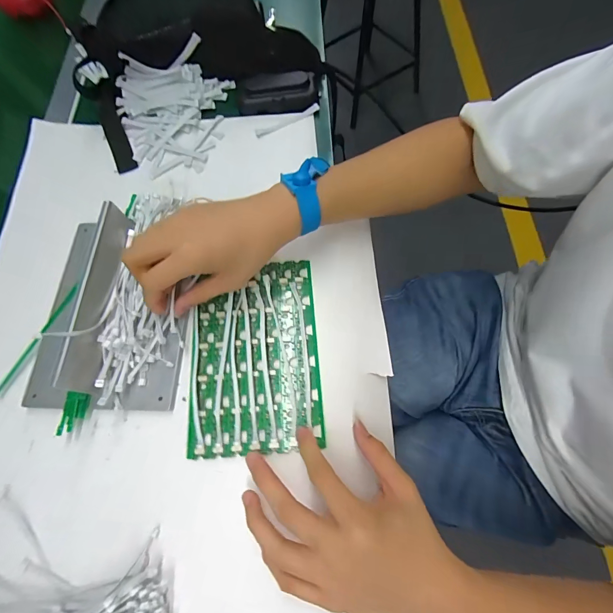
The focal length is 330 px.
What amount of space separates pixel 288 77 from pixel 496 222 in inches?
16.22

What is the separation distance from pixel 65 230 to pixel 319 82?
375mm

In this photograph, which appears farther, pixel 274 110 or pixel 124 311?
pixel 274 110

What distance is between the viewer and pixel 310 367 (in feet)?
1.007

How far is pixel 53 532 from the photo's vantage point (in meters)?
0.269

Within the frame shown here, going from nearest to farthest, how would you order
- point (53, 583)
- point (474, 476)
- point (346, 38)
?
point (53, 583) < point (474, 476) < point (346, 38)

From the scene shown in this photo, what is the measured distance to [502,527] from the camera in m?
0.397

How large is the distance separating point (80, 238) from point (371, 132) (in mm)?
1372

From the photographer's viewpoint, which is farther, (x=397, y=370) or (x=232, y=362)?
(x=397, y=370)

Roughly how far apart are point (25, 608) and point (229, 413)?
200mm

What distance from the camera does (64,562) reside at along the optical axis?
0.259 metres

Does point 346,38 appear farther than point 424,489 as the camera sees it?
Yes

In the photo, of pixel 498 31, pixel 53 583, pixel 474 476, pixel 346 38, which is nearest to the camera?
pixel 53 583

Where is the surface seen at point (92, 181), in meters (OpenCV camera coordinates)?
(-0.258, -0.150, 0.392)

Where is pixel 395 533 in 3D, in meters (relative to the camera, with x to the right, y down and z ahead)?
(0.065, 0.164, 0.236)

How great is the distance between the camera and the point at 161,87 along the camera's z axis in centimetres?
42.1

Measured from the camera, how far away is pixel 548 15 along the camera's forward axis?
25.81 inches

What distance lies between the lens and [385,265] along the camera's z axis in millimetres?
643

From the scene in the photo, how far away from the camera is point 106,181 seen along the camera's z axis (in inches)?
15.55

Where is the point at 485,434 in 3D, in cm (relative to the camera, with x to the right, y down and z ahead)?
(21.6, 15.5, 39.5)

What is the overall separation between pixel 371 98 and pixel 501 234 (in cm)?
110.2

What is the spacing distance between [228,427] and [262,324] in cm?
9.9

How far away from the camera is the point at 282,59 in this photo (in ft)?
1.397
